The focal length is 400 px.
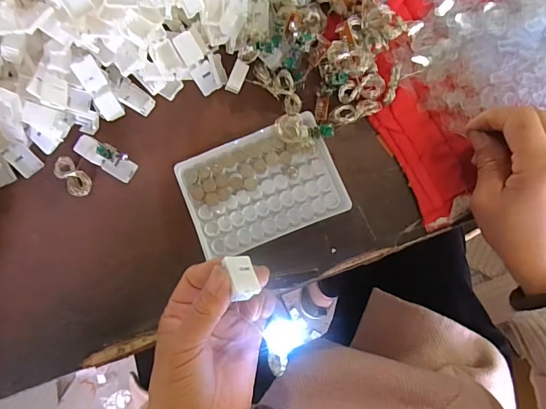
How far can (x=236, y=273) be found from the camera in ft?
0.811

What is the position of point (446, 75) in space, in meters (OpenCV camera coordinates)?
(0.149, -0.111, 0.343)

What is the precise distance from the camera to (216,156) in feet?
1.149

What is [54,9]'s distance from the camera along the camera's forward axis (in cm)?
30.2

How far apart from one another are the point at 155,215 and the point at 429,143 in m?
0.245

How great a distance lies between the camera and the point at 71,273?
0.348 metres

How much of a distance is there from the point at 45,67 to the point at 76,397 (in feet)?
3.292

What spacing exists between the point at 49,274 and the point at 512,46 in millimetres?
441

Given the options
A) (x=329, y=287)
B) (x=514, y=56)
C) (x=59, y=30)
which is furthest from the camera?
(x=329, y=287)

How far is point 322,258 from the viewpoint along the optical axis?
33.6 centimetres

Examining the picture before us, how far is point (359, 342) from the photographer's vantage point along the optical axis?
0.441m

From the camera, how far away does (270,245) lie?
33.8cm

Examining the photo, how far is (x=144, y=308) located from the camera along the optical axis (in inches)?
13.35

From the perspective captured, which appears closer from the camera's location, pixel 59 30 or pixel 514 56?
pixel 59 30

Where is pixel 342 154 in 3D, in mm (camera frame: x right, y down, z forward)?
(61, -44, 348)

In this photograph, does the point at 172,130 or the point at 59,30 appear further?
the point at 172,130

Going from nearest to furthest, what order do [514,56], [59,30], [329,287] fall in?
[59,30] < [514,56] < [329,287]

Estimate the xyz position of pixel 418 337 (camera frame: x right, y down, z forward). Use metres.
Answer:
(0.154, 0.141, 0.421)

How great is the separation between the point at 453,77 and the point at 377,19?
3.28 inches

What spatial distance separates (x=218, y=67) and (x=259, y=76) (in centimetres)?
4.0

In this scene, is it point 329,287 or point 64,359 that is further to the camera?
point 329,287

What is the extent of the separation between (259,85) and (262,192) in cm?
9.5

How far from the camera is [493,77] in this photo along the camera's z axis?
13.25 inches
